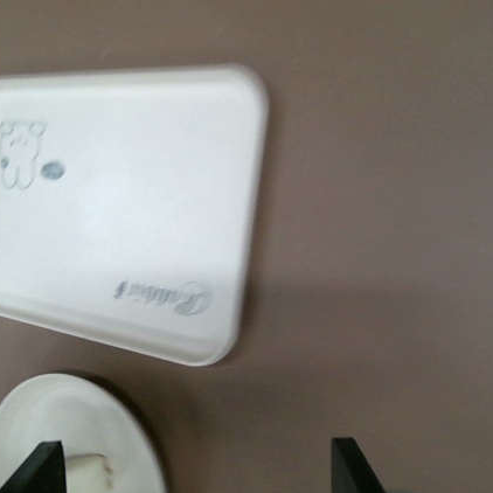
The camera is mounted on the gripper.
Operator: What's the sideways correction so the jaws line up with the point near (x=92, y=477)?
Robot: left 10.1 cm
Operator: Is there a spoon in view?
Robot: No, there is no spoon in view.
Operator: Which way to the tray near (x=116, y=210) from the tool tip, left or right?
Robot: left
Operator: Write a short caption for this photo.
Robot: A gripper hovers near a pale tray with a printed cartoon animal and a round dish.
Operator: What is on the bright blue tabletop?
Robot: The tabletop is brown, not blue.
